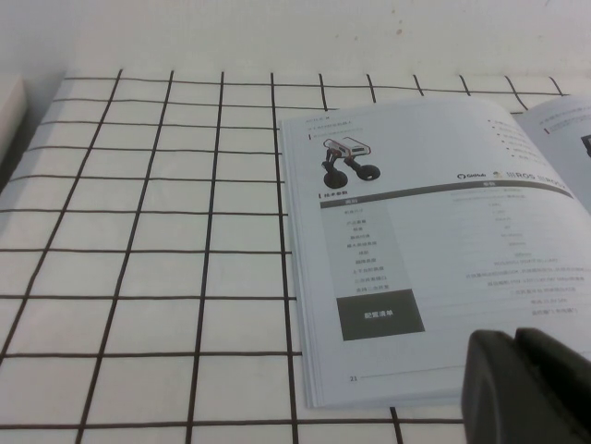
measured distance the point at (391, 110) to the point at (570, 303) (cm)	24
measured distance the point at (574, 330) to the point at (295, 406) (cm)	15
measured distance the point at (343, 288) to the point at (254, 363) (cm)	7
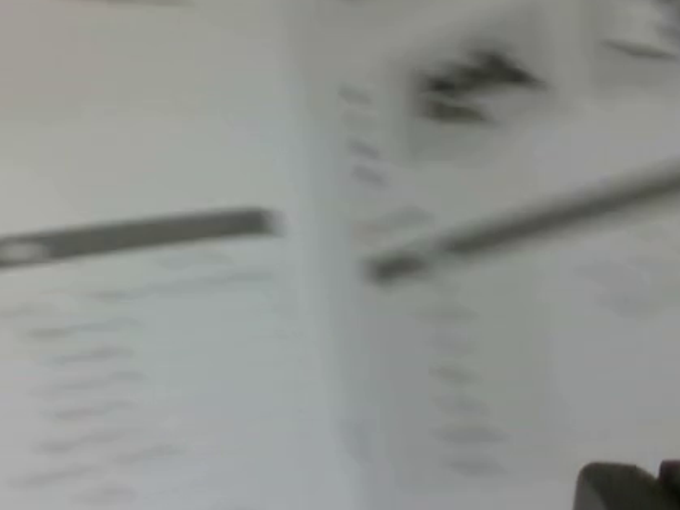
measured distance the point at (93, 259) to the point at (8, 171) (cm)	3
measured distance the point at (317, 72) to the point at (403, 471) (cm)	12
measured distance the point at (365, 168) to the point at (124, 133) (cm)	8
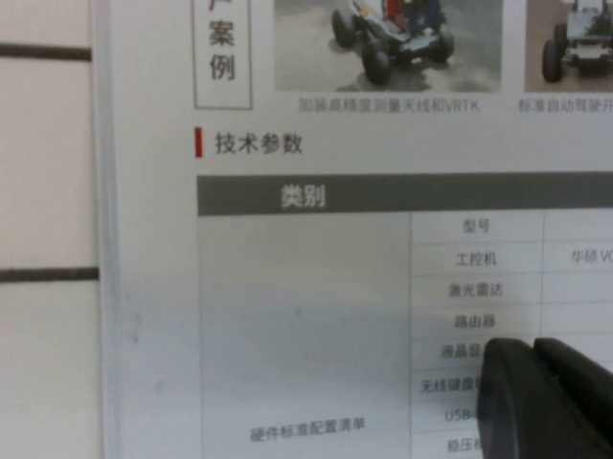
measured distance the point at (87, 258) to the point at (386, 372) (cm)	7
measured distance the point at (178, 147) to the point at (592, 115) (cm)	9
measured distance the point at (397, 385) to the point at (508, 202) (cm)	5
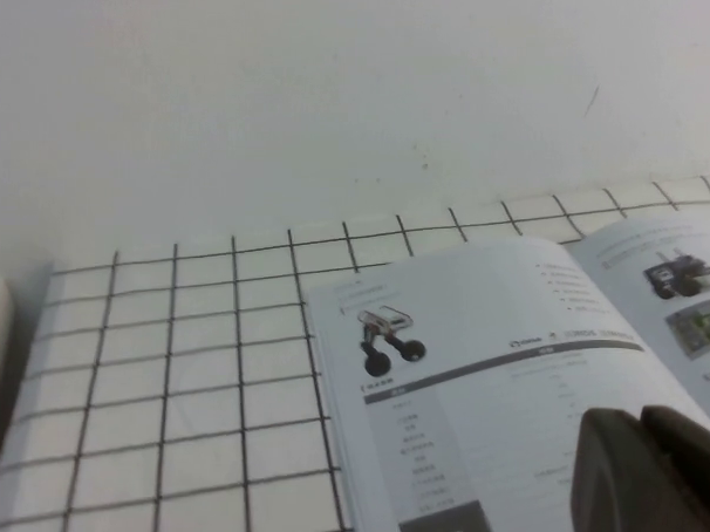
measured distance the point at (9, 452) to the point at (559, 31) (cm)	48
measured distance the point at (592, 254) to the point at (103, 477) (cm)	38
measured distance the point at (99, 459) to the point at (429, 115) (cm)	35
